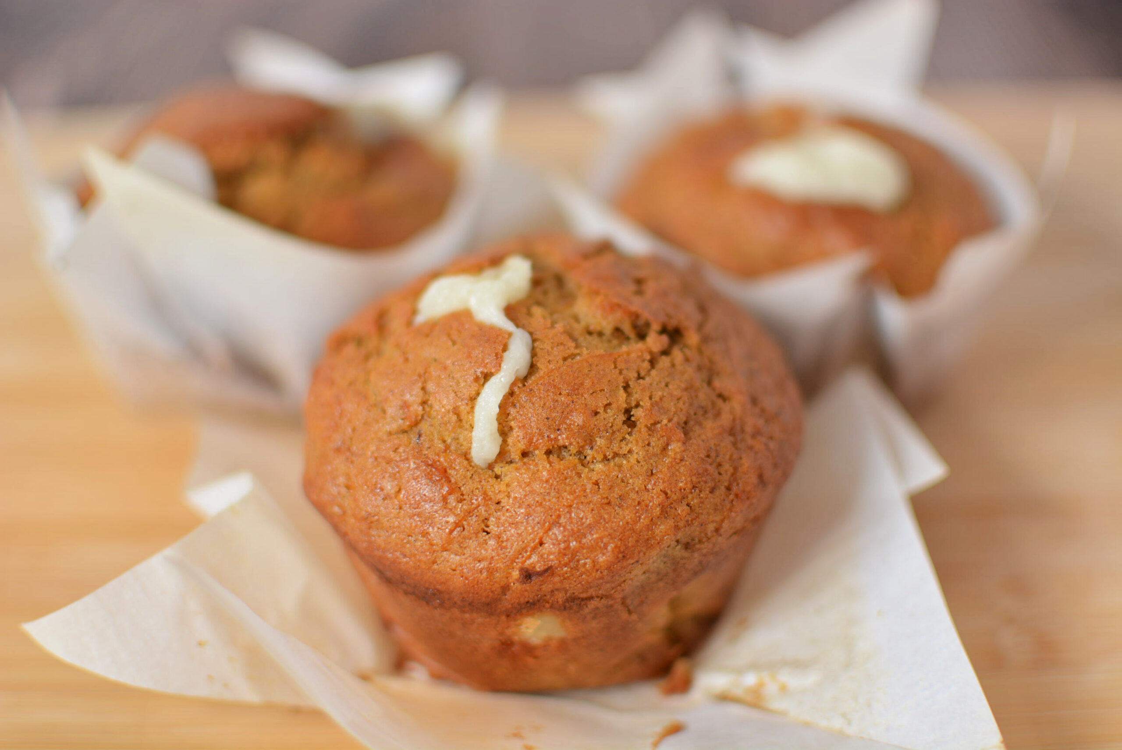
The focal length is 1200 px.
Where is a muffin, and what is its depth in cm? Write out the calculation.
Location: (563, 465)
Endpoints: (314, 502), (799, 414)
Span in the image = sqrt((799 - 314)^2 + (502 - 414)^2) = 493 px
Actual span: about 7.3 cm
Distance = focal length * actual span / span in the image = 1200 * 7.3 / 493 = 17.8 cm
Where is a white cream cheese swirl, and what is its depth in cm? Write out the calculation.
Location: (491, 313)
Endpoints: (483, 271), (494, 459)
Span in the image = sqrt((494 - 483)^2 + (459 - 271)^2) = 188 px
Actual span: about 2.9 cm
Distance = focal length * actual span / span in the image = 1200 * 2.9 / 188 = 18.5 cm
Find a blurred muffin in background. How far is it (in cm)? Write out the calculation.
Location: (307, 166)
Endpoints: (141, 122), (445, 207)
Span in the image = sqrt((445 - 141)^2 + (207 - 122)^2) = 316 px
Actual span: about 6.5 cm
Distance = focal length * actual span / span in the image = 1200 * 6.5 / 316 = 24.7 cm
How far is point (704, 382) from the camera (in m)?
0.183
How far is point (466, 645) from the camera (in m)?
0.183
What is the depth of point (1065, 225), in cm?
29.6
